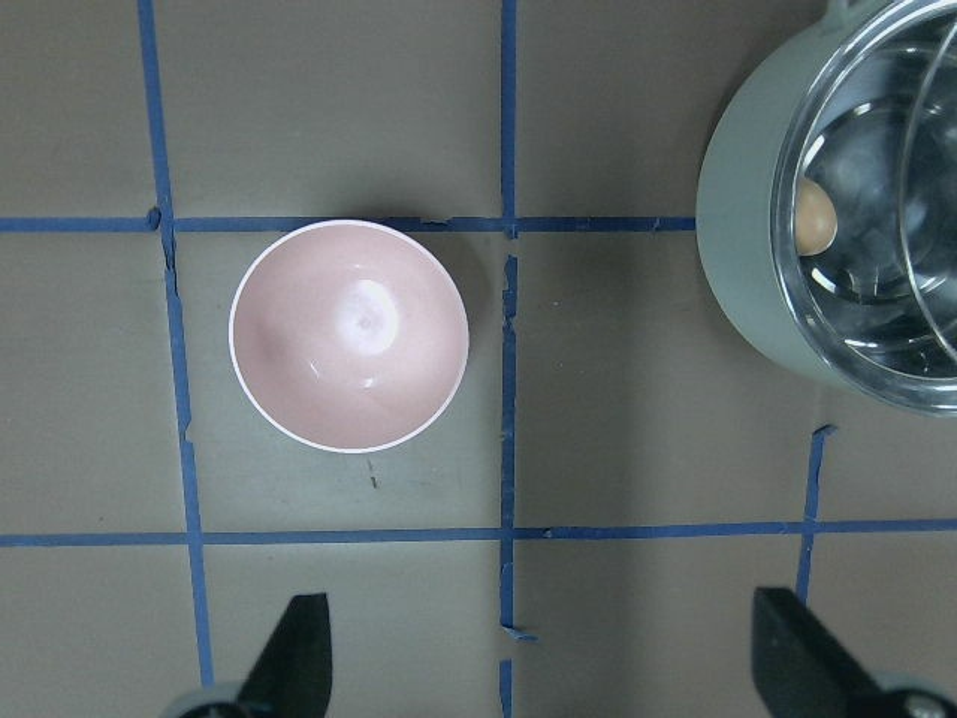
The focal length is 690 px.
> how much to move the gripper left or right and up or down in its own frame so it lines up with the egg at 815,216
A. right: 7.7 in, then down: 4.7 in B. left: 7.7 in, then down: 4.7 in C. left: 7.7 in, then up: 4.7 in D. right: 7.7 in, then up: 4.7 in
D
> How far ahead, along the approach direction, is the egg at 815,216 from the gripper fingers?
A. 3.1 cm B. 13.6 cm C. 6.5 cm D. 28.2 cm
D
